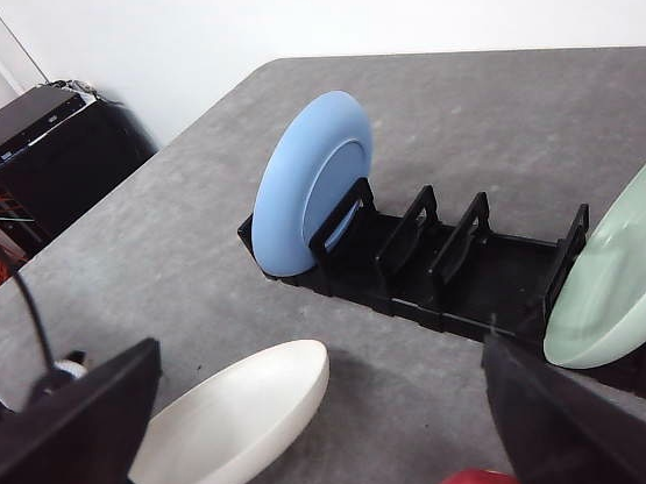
nearest pick (the spot at (320, 161), the spot at (12, 162)): the spot at (320, 161)
viewer distance to the spot at (38, 176): 160.6 centimetres
depth reading for the spot at (176, 59): 132.2 centimetres
the spot at (267, 399) camera distance: 42.8 centimetres
camera-to-spot at (569, 250) distance: 42.7 centimetres
